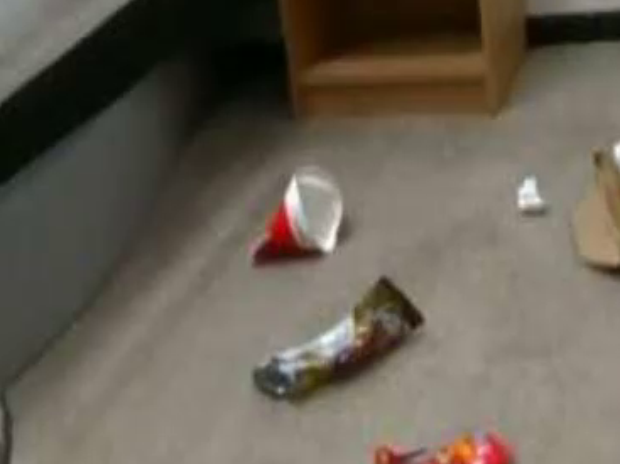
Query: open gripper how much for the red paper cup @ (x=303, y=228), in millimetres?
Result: 93 mm
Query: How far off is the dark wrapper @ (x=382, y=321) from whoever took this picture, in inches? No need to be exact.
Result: 37 in
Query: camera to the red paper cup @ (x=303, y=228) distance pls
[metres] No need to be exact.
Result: 1.16 m
